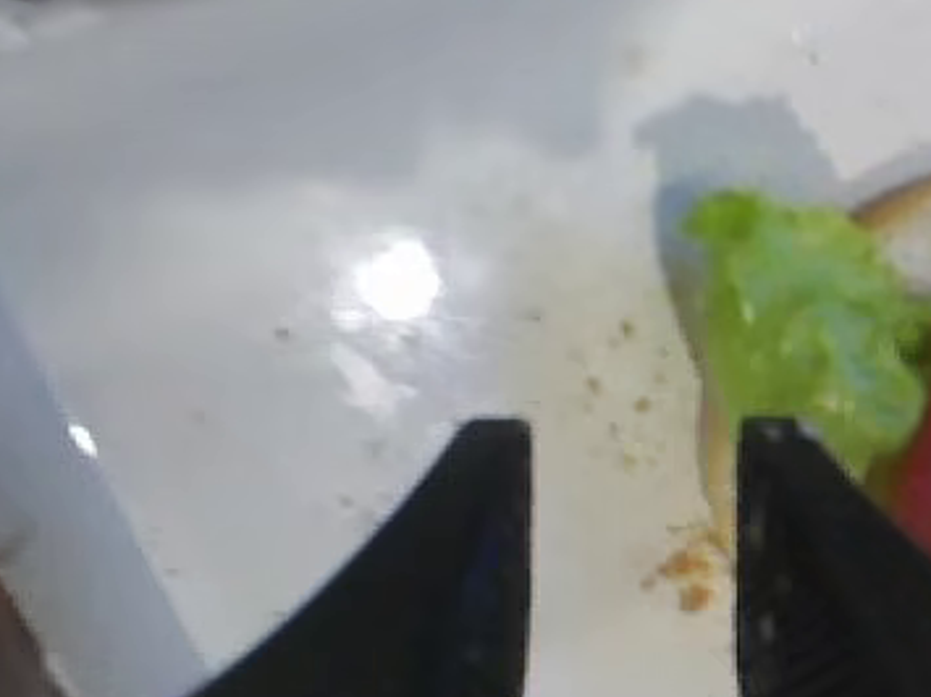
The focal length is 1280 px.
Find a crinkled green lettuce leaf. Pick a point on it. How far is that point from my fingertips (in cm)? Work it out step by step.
Where the fingertips would meet: pixel (638, 510), depth: about 12.1 cm
Crinkled green lettuce leaf: pixel (819, 339), depth: about 16.9 cm
Ahead = object depth - fingertip depth = 16.9 - 12.1 = 4.8 cm
Right of the fingertips: about 2.4 cm
Down from the fingertips: about -1.1 cm
Distance = sqrt(ahead^2 + right^2 + down^2) = sqrt(4.8^2 + 2.4^2 + (-1.1)^2) = 5.5 cm
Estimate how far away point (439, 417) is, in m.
0.19
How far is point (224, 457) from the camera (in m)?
0.19
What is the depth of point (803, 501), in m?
0.10
